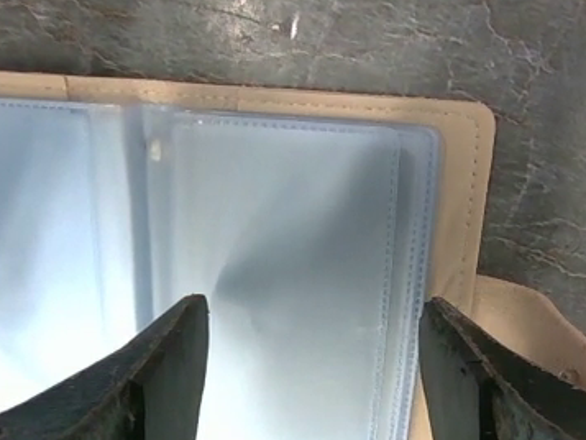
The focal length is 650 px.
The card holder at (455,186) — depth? 14.9 centimetres
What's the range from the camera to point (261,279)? 16.3 centimetres
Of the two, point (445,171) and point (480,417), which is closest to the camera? Point (480,417)
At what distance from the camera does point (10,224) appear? 17.4 centimetres
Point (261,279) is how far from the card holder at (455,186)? 5.3 centimetres
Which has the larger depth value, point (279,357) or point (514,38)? Point (279,357)
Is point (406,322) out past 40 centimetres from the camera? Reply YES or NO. NO
